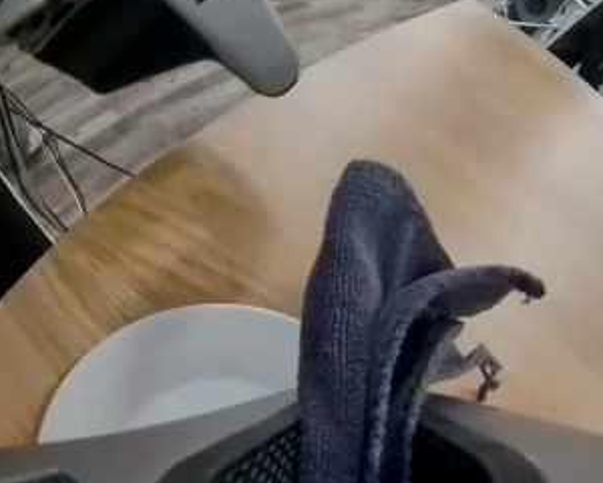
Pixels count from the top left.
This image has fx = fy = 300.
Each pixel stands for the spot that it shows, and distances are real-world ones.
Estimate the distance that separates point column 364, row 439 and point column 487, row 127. 0.269 m
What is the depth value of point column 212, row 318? 0.125 m
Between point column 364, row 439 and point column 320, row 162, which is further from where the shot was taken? point column 320, row 162
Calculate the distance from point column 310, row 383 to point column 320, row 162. 0.137 m
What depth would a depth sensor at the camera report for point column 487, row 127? 0.231 m
